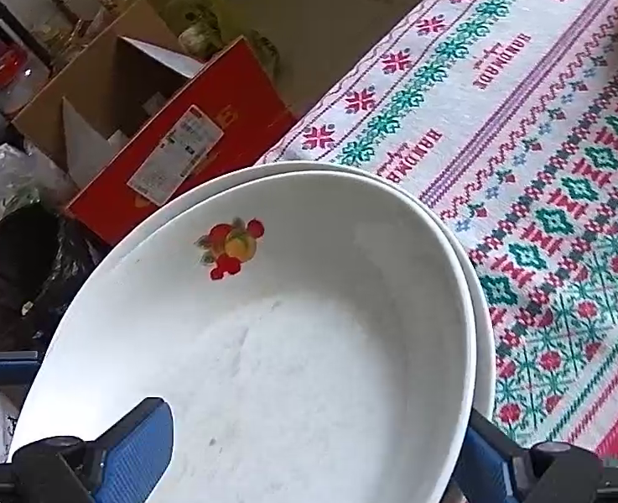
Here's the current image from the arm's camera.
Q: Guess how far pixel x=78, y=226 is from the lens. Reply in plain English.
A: Close to 867mm.
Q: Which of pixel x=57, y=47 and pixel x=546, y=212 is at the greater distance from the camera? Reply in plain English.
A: Pixel x=57, y=47 is further away.
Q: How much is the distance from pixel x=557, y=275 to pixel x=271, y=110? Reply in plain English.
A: Just about 669mm.
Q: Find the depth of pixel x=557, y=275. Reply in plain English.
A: About 209mm.
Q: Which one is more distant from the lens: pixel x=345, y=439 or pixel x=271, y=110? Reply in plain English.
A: I think pixel x=271, y=110.
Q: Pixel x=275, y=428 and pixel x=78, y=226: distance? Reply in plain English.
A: They're about 781mm apart.
